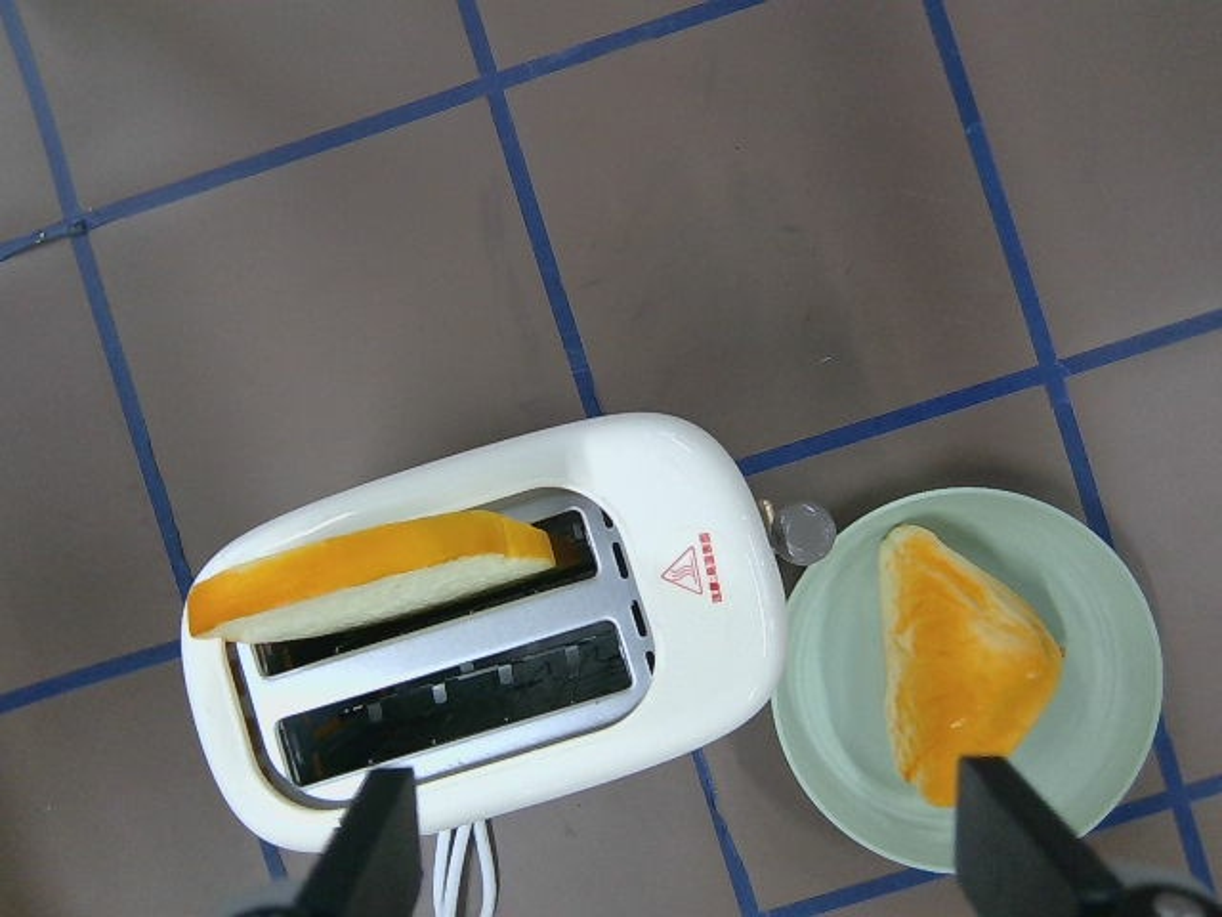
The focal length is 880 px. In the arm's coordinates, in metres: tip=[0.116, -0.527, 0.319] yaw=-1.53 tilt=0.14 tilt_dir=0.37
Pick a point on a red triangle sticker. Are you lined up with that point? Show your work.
Red triangle sticker: at (684, 574)
Spot straight below the gripper: (671, 639)
Offset right in the image ≈ 0.005 m
Offset up in the image ≈ 0.023 m
Image right, in the arm's axes = (cos(yaw), sin(yaw)) = (cos(-1.53), sin(-1.53)) = (0.041, -0.999)
Image up, in the arm's axes = (-sin(yaw), cos(yaw)) = (0.999, 0.041)
Move = offset right * image right + offset up * image up = 0.005 * (0.041, -0.999) + 0.023 * (0.999, 0.041) = (0.023, -0.004) m
Target = tip + move = (0.116, -0.527) + (0.023, -0.004) = (0.139, -0.531) m
Length of the move = sqrt(0.023^2 + (-0.004)^2) = 0.023 m
Lined up (within 0.02 m)? 0.023 >= 0.02, so no
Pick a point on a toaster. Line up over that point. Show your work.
Toaster: at (558, 682)
Spot straight below the gripper: (671, 639)
Offset right in the image ≈ -0.043 m
Offset up in the image ≈ -0.018 m
Image right, in the arm's axes = (cos(yaw), sin(yaw)) = (cos(-1.53), sin(-1.53)) = (0.041, -0.999)
Image up, in the arm's axes = (-sin(yaw), cos(yaw)) = (0.999, 0.041)
Move = offset right * image right + offset up * image up = -0.043 * (0.041, -0.999) + (-0.018) * (0.999, 0.041) = (-0.020, 0.042) m
Target = tip + move = (0.116, -0.527) + (-0.020, 0.042) = (0.096, -0.485) m
Length of the move = sqrt((-0.020)^2 + 0.042^2) = 0.047 m
Already lined up (within 0.02 m)? 0.047 >= 0.02, so no
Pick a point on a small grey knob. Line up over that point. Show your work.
Small grey knob: at (799, 526)
Spot straight below the gripper: (671, 639)
Offset right in the image ≈ 0.050 m
Offset up in the image ≈ 0.038 m
Image right, in the arm's axes = (cos(yaw), sin(yaw)) = (cos(-1.53), sin(-1.53)) = (0.041, -0.999)
Image up, in the arm's axes = (-sin(yaw), cos(yaw)) = (0.999, 0.041)
Move = offset right * image right + offset up * image up = 0.050 * (0.041, -0.999) + 0.038 * (0.999, 0.041) = (0.040, -0.048) m
Target = tip + move = (0.116, -0.527) + (0.040, -0.048) = (0.156, -0.575) m
Length of the move = sqrt(0.040^2 + (-0.048)^2) = 0.062 m
Already lined up (within 0.02 m)? 0.062 >= 0.02, so no
